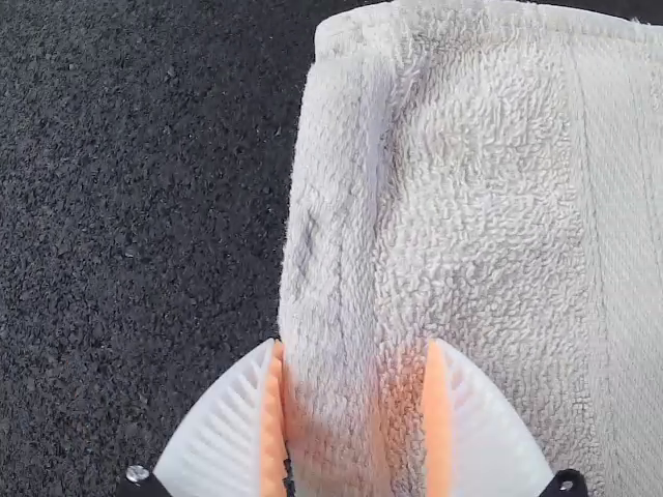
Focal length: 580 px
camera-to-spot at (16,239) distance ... 12.3 centimetres
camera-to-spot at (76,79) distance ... 13.3 centimetres
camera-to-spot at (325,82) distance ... 12.8 centimetres
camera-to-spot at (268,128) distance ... 12.4 centimetres
